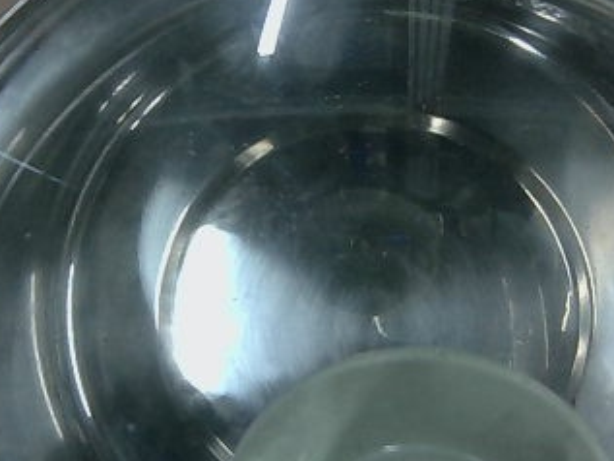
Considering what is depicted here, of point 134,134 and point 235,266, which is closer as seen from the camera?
point 134,134

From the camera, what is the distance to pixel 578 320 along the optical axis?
0.282 metres

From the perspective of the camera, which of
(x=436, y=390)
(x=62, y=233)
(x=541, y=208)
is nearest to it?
(x=436, y=390)

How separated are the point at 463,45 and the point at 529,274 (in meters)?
0.077

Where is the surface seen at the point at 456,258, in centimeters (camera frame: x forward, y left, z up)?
(28.7, -4.7, -0.9)

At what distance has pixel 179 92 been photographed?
0.250m

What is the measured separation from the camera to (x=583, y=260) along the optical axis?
278 millimetres

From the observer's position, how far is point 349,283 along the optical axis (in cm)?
29.0

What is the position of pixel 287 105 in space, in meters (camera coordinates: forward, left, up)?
(0.269, 0.006, 0.038)

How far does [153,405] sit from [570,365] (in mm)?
131

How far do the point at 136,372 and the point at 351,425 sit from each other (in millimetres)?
152

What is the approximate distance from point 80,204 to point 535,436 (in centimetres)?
15.1

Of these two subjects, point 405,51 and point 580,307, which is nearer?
point 405,51

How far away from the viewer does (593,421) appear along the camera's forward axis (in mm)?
284

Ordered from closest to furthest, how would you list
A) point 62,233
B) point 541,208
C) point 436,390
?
point 436,390 → point 62,233 → point 541,208

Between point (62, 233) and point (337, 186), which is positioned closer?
point (62, 233)

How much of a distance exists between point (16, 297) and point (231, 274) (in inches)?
2.88

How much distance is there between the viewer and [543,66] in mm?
248

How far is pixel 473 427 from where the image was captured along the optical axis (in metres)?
0.147

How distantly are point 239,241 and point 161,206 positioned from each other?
0.028 metres

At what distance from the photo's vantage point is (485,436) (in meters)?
0.146

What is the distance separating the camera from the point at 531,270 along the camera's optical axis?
0.284m

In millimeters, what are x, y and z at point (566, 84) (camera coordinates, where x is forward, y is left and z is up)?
(250, -72, 41)
